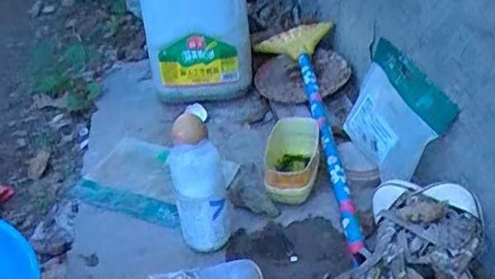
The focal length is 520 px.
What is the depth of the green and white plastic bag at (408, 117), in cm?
76.7
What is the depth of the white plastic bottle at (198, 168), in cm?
64.6
